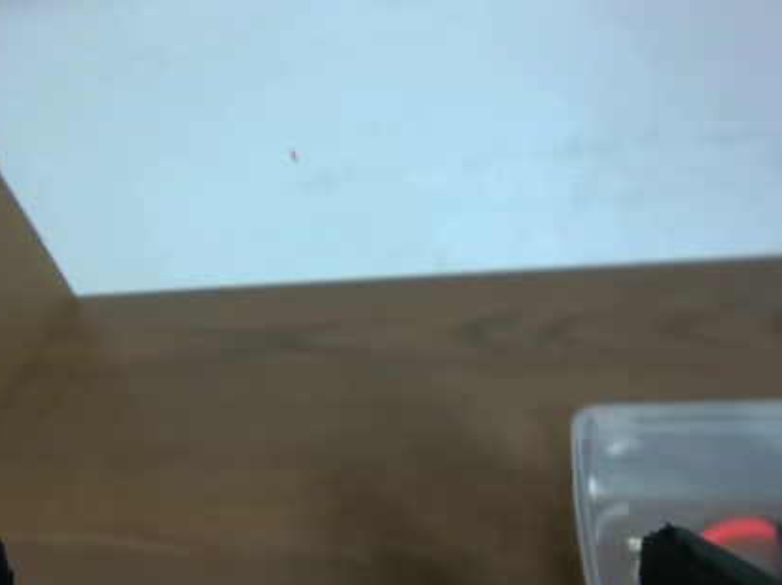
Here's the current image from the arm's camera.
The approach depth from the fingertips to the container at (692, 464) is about 29.9 cm.
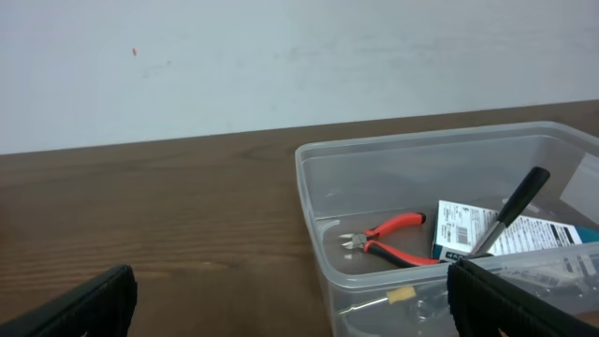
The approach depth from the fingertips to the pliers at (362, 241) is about 19.4 cm.
